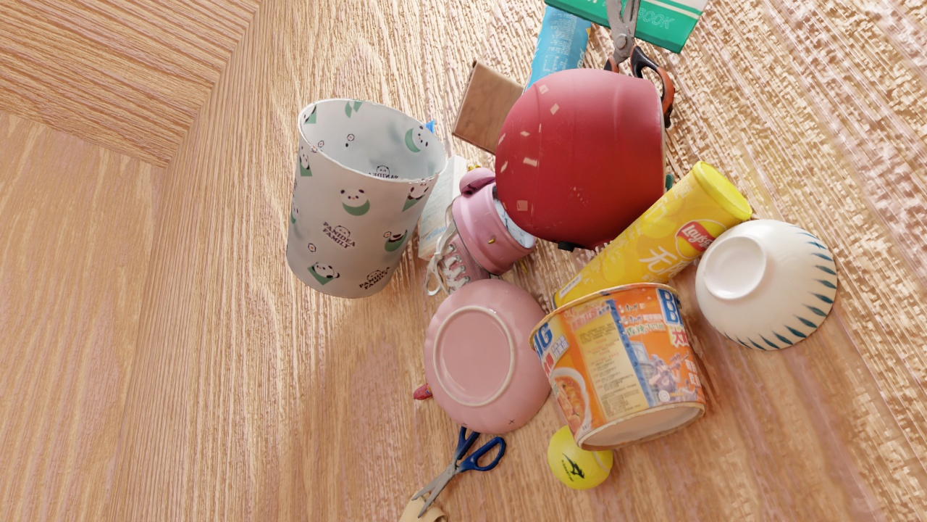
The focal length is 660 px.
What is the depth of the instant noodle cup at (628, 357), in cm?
62.1
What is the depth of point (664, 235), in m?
0.644
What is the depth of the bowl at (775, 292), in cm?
58.2
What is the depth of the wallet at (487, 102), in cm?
96.5
